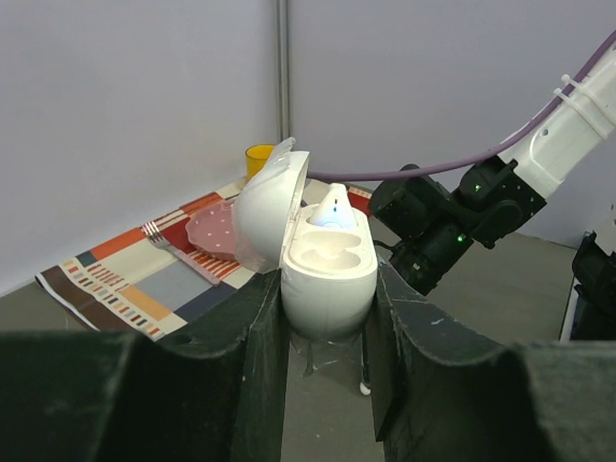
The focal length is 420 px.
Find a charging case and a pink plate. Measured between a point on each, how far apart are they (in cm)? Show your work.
Charging case: pixel (327, 264), depth ≈ 10.5 cm
Pink plate: pixel (208, 229), depth ≈ 77.8 cm
Difference in the image plane ≈ 21.9 cm
Depth difference = 77.8 - 10.5 = 67.3 cm
Straight-line distance = √(difference in the image plane² + depth difference²) = √(21.9² + 67.3²) = 70.8 cm
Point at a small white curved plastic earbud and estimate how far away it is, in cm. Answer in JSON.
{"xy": [333, 211], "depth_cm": 13.2}
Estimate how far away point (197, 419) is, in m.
0.052
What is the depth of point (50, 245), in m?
0.688
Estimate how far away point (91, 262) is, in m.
0.689
